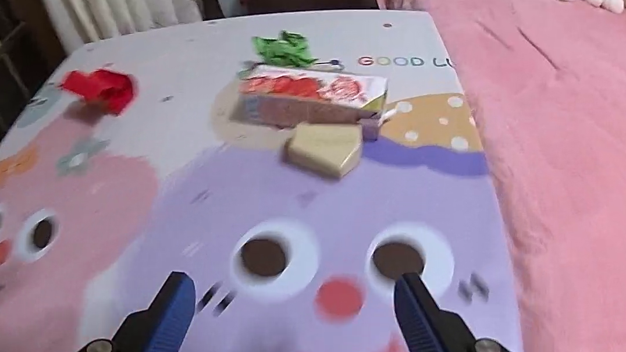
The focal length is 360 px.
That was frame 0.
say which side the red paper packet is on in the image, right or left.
Left.

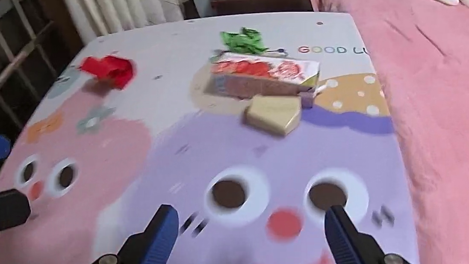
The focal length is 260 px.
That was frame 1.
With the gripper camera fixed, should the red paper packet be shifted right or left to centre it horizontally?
Right.

